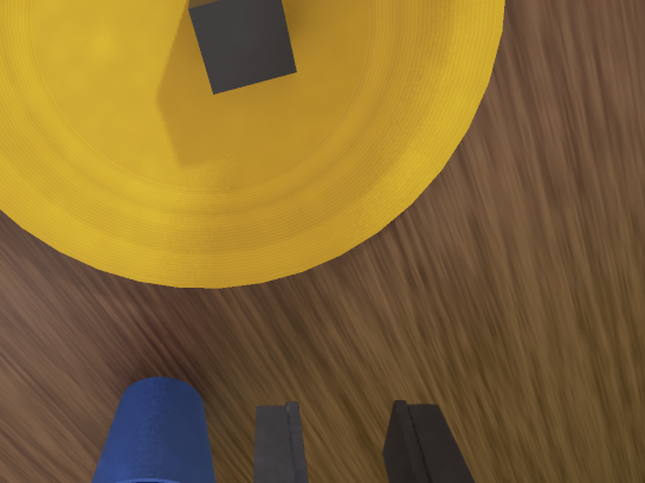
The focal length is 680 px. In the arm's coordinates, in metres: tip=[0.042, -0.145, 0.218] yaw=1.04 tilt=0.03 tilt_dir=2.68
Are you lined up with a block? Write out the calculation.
Block: pixel (242, 38)
Going straight down, the gripper lands at: (269, 43)
Error right in the image ≈ -0.011 m
Error up in the image ≈ 0.003 m
Image right, in the arm's axes = (cos(yaw), sin(yaw)) = (cos(1.04), sin(1.04)) = (0.506, 0.862)
Image up, in the arm's axes = (-sin(yaw), cos(yaw)) = (-0.862, 0.506)
Move = error right · image right + error up · image up = -0.011 · (0.506, 0.862) + 0.003 · (-0.862, 0.506) = (-0.008, -0.008) m
Goal = tip + move = (0.042, -0.145) + (-0.008, -0.008) = (0.034, -0.153) m
Distance to move = √((-0.008)² + (-0.008)²) = 0.011 m
Lined up (within 0.02 m)? 0.011 < 0.02, so yes
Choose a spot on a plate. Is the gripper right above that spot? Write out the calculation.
Plate: pixel (184, 160)
Going straight down, the gripper lands at: (269, 43)
Error right in the image ≈ -0.039 m
Error up in the image ≈ -0.072 m
Image right, in the arm's axes = (cos(yaw), sin(yaw)) = (cos(1.04), sin(1.04)) = (0.506, 0.862)
Image up, in the arm's axes = (-sin(yaw), cos(yaw)) = (-0.862, 0.506)
Move = error right · image right + error up · image up = -0.039 · (0.506, 0.862) + (-0.072) · (-0.862, 0.506) = (0.042, -0.070) m
Goal = tip + move = (0.042, -0.145) + (0.042, -0.070) = (0.084, -0.215) m
Distance to move = √(0.042² + (-0.070)²) = 0.082 m
Lined up (within 0.02 m)? 0.082 ≥ 0.02, so no
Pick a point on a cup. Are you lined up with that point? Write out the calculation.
Cup: pixel (155, 451)
Going straight down, the gripper lands at: (269, 43)
Error right in the image ≈ -0.058 m
Error up in the image ≈ -0.224 m
Image right, in the arm's axes = (cos(yaw), sin(yaw)) = (cos(1.04), sin(1.04)) = (0.506, 0.862)
Image up, in the arm's axes = (-sin(yaw), cos(yaw)) = (-0.862, 0.506)
Move = error right · image right + error up · image up = -0.058 · (0.506, 0.862) + (-0.224) · (-0.862, 0.506) = (0.164, -0.163) m
Goal = tip + move = (0.042, -0.145) + (0.164, -0.163) = (0.206, -0.308) m
Distance to move = √(0.164² + (-0.163)²) = 0.231 m
Lined up (within 0.02 m)? 0.231 ≥ 0.02, so no
